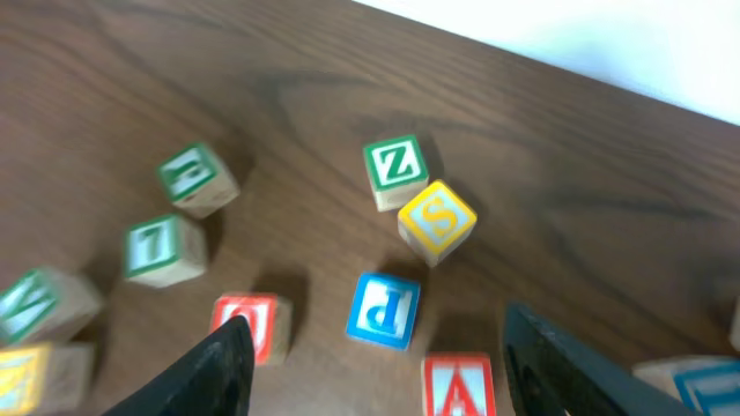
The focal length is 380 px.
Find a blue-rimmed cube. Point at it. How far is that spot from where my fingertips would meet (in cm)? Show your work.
Where the fingertips would meet: at (365, 343), depth ≈ 9.5 cm
Blue-rimmed cube: at (386, 295), depth ≈ 18.0 cm
Ahead = object depth - fingertip depth = 18.0 - 9.5 = 8.5 cm
Right of the fingertips ≈ 1.0 cm
Down from the fingertips ≈ 0.8 cm
Straight-line distance = √(ahead² + right² + down²) = √(8.5² + 1.0² + 0.8²) = 8.6 cm
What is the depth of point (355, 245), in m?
0.222
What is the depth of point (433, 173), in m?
0.234
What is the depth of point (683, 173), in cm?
21.8
